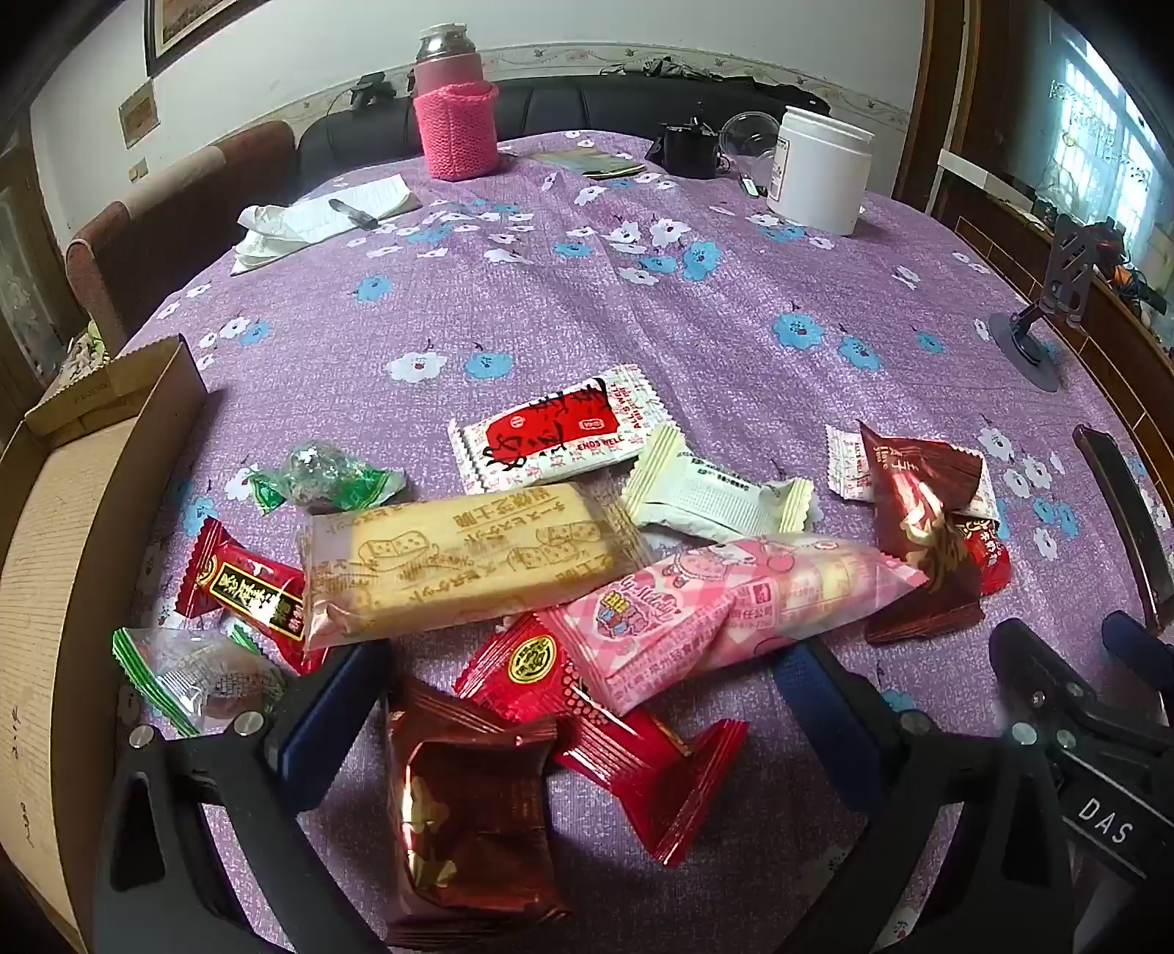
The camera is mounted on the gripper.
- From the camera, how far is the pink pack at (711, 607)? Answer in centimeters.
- 9.0 centimetres.
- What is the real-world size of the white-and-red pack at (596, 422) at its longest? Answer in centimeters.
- 7.2 centimetres.
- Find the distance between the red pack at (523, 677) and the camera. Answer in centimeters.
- 9.8 centimetres.
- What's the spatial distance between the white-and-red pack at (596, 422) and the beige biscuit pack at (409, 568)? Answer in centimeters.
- 7.6 centimetres.
